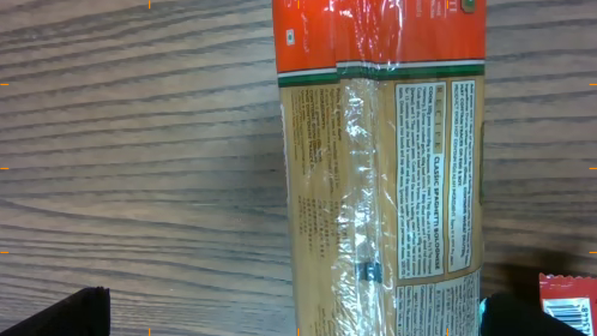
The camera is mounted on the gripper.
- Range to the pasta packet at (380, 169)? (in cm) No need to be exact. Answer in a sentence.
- The camera is 14 cm from the pasta packet at (380, 169).
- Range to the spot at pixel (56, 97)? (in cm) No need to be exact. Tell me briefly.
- 19 cm or so.
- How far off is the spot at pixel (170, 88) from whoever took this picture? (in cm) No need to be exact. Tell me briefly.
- 18 cm or so.
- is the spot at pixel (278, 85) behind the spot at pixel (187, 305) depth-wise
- no
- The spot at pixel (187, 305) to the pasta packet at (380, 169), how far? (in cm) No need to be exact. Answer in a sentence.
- It comes to 13 cm.
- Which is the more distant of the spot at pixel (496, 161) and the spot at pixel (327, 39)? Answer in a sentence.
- That would be the spot at pixel (496, 161).
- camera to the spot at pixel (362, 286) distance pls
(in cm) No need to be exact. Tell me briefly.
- Looks like 16 cm.
